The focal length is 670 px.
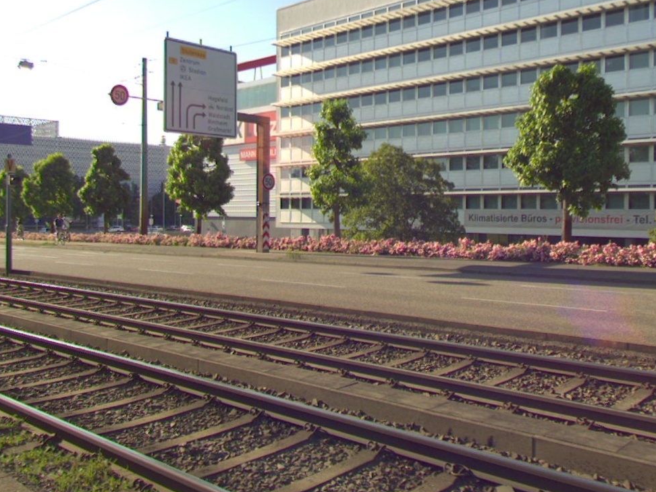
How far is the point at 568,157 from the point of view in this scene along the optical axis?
21.8 metres

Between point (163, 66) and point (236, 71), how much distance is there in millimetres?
3488

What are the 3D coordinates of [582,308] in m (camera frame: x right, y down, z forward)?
(4.32, 1.03, 11.37)

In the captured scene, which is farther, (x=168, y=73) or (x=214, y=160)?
(x=214, y=160)

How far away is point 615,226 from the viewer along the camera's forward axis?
50.0 metres

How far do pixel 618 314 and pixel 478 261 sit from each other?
12.5 m

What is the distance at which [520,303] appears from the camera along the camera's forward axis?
12227 millimetres

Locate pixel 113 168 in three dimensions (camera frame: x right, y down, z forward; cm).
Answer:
(-1501, -530, 4747)

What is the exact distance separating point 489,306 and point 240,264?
46.4ft

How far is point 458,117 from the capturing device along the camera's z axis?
59.5 metres

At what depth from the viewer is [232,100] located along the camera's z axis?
90.5 ft

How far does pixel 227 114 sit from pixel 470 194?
1344 inches

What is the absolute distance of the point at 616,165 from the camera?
2172cm

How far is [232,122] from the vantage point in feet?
90.8

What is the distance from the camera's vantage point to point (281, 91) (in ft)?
250

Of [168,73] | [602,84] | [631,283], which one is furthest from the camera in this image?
[168,73]

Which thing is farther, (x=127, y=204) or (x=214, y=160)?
(x=127, y=204)

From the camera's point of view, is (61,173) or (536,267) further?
(61,173)

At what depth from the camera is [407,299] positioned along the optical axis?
12850 mm

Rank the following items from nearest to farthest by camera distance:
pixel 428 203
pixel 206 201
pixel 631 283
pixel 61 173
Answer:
pixel 631 283 → pixel 206 201 → pixel 428 203 → pixel 61 173

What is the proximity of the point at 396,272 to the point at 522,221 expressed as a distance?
124 ft

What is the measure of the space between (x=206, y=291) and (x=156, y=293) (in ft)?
3.57

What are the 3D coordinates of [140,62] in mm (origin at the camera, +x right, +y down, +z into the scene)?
(-11907, -11367, 42657)
